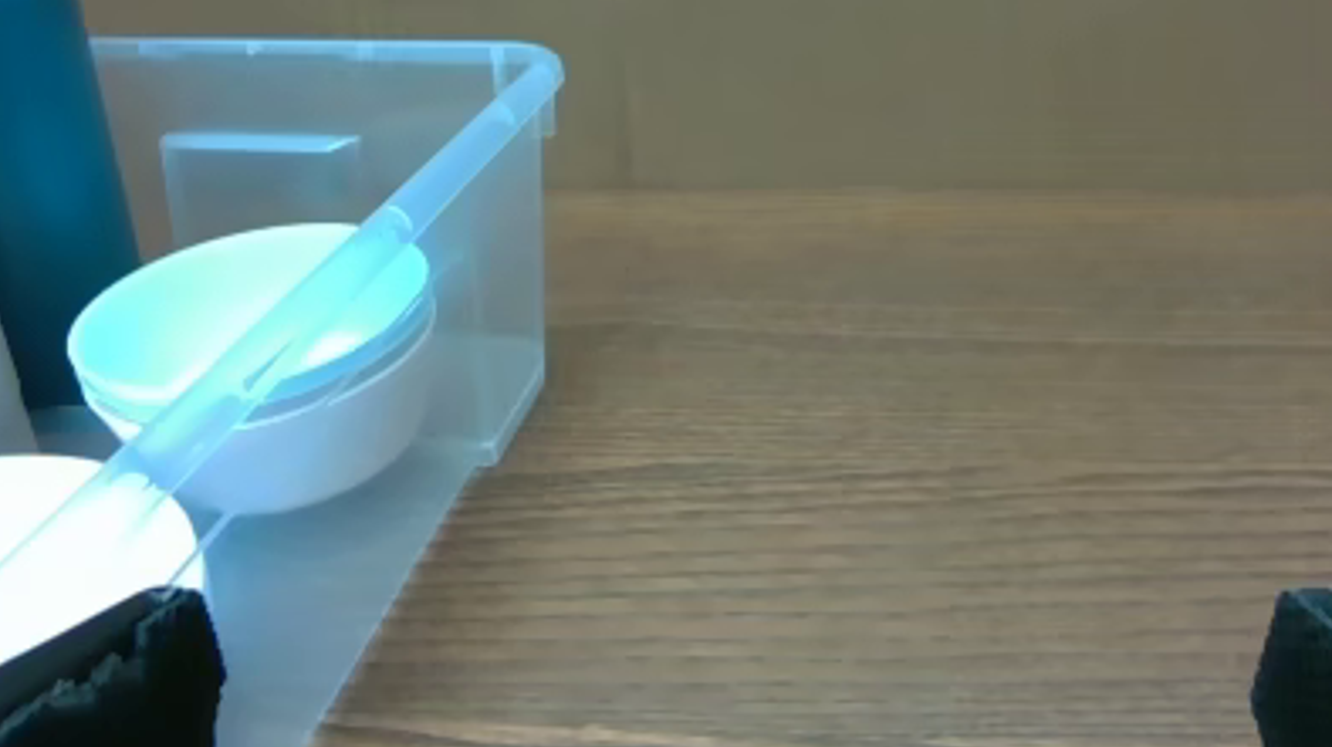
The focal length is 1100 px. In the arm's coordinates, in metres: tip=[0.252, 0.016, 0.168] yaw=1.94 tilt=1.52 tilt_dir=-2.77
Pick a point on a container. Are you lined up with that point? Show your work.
Container: at (376, 136)
Going straight down, the gripper lands: below the image
Gap right in the image ≈ -0.149 m
Gap up in the image ≈ 0.349 m
Image right, in the arm's axes = (cos(yaw), sin(yaw)) = (cos(1.94), sin(1.94)) = (-0.361, 0.933)
Image up, in the arm's axes = (-sin(yaw), cos(yaw)) = (-0.933, -0.361)
Move = gap right × image right + gap up × image up = -0.149 × (-0.361, 0.933) + 0.349 × (-0.933, -0.361) = (-0.272, -0.265) m
Target = tip + move = (0.252, 0.016) + (-0.272, -0.265) = (-0.020, -0.249) m
Distance to move = √((-0.272)² + (-0.265)²) = 0.380 m
Lined up (within 0.02 m)? 0.380 ≥ 0.02, so no
